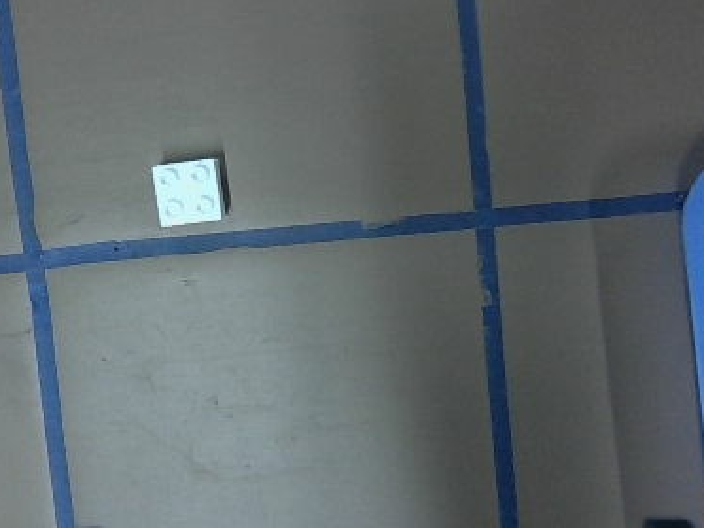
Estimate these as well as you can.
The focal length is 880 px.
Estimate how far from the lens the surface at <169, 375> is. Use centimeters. Approx. 47.3 cm
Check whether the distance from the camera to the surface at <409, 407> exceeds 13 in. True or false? True
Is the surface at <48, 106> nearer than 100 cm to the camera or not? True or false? True
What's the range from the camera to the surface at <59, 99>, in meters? Approx. 0.453 m
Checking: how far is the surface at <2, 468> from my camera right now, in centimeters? Approx. 47.7 cm
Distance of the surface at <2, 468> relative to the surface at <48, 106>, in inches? Approx. 7.9 in
